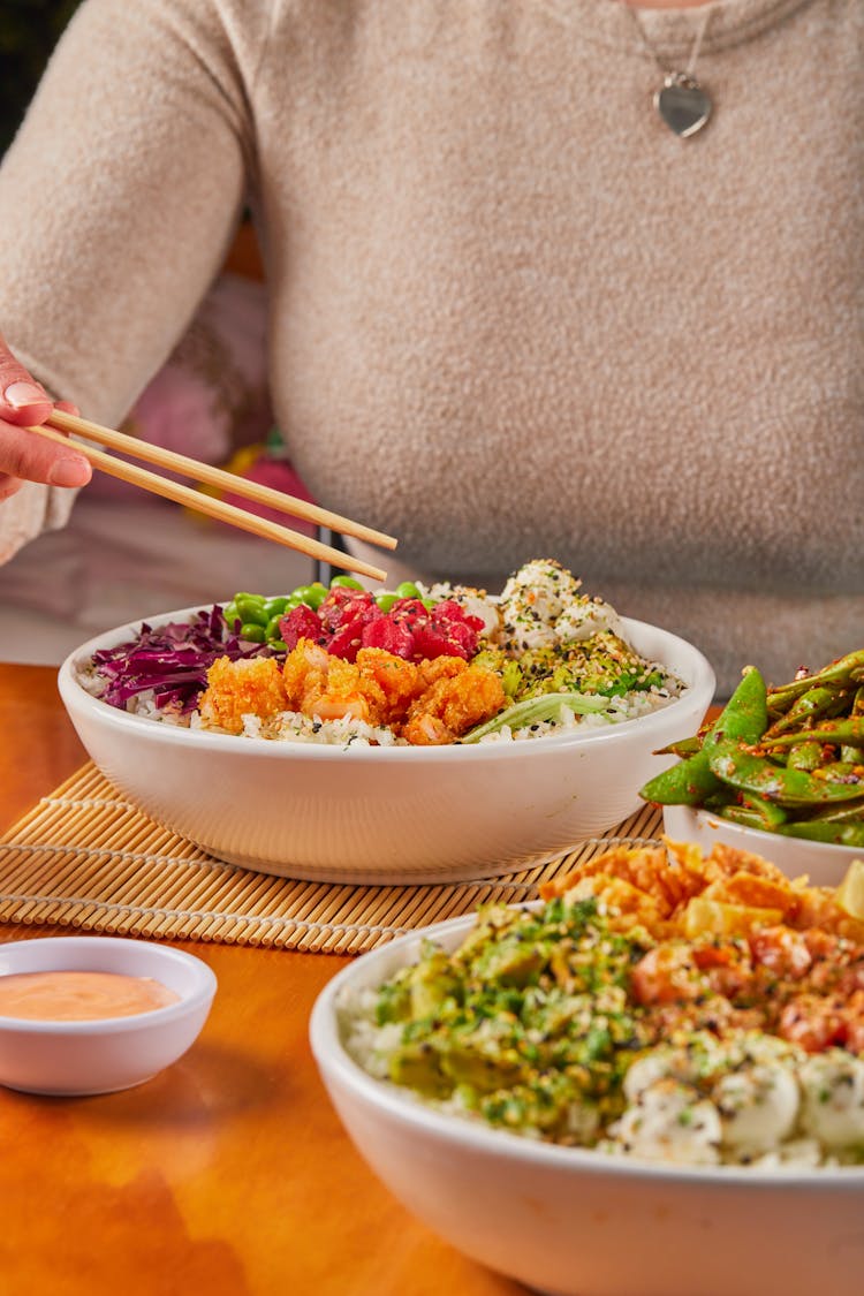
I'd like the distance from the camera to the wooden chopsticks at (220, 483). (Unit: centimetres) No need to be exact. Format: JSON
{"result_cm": 79}
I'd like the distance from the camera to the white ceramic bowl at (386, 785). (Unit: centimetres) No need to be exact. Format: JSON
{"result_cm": 71}
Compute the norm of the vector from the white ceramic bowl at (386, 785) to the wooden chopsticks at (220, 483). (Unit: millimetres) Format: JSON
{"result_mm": 144}
